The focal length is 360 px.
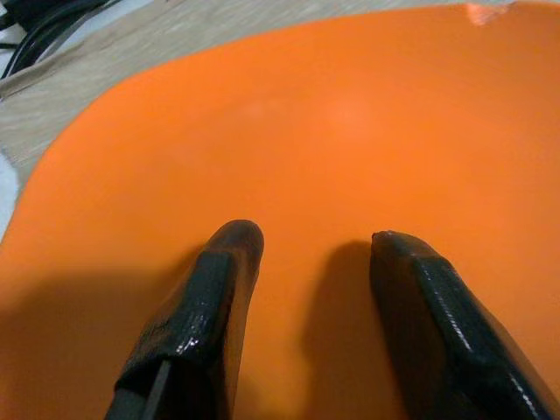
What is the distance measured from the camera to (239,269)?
0.072m

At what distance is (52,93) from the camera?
216 millimetres

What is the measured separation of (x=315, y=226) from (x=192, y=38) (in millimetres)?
172

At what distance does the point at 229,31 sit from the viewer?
21.7 cm

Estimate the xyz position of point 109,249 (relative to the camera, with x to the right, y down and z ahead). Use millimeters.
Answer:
(-56, 12, 114)

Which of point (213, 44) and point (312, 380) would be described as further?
point (213, 44)

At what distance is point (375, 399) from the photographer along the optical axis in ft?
0.266

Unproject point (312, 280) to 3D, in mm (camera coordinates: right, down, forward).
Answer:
(8, 19, 101)

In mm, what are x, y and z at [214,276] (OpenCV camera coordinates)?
(-13, 12, 67)

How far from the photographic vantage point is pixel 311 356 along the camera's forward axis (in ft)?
0.290

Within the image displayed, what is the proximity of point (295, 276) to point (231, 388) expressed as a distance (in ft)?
0.134

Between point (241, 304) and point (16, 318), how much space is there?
0.066 m

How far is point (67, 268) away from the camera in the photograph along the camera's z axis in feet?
0.357

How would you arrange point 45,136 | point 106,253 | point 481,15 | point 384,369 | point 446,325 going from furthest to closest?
1. point 45,136
2. point 481,15
3. point 106,253
4. point 384,369
5. point 446,325

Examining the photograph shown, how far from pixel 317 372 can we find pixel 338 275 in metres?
0.027

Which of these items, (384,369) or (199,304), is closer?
(199,304)

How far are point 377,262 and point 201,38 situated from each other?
19.1 cm

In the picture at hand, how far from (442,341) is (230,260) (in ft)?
0.135

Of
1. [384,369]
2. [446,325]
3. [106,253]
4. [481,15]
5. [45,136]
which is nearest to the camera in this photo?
[446,325]

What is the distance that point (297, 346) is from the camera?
0.090 metres

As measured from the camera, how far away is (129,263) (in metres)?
0.111

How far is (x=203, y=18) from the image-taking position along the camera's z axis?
23.1 cm

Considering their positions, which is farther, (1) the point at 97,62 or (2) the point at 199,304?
(1) the point at 97,62
